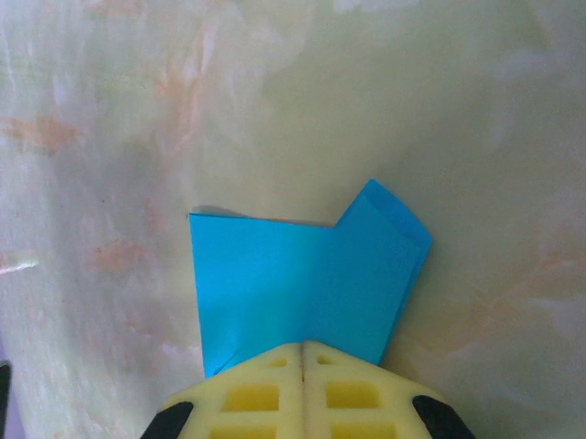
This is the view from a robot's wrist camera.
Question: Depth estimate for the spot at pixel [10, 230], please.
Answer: 33.9 centimeters

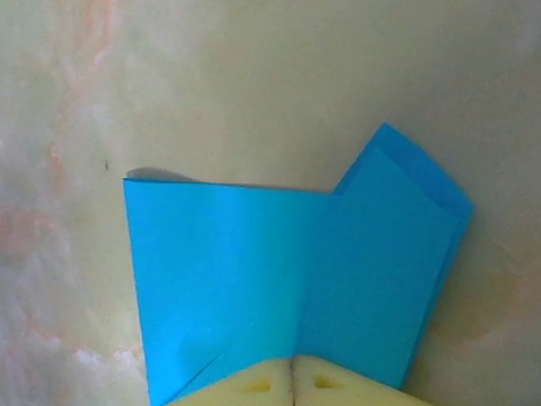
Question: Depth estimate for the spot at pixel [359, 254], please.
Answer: 8.0 centimeters

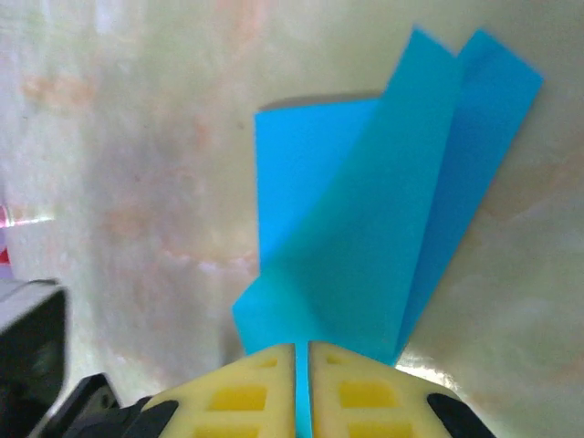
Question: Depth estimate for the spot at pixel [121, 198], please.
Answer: 21.1 centimeters

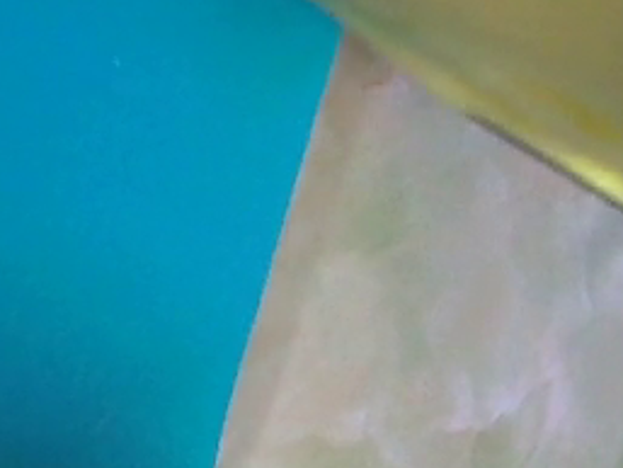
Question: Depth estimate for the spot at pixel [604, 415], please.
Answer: 17.4 centimeters

